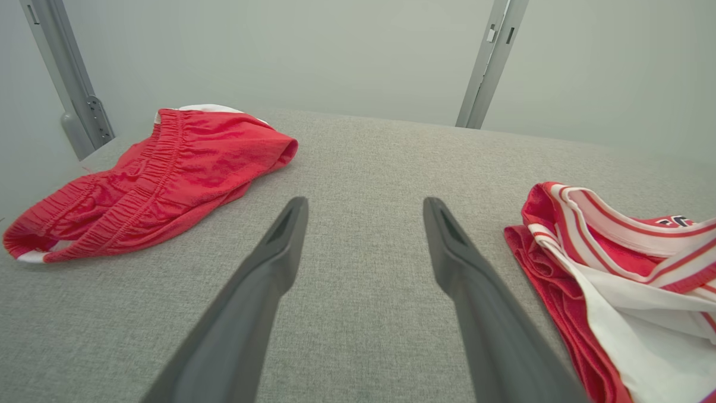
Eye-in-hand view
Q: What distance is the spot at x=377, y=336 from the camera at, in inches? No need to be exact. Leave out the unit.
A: 7
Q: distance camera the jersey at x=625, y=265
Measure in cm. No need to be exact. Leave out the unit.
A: 21
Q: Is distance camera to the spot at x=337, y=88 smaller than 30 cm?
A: No.
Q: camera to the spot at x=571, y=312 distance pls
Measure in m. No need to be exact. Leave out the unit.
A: 0.20
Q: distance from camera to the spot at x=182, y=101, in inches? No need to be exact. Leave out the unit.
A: 29
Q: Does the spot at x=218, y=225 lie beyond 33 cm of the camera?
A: No.
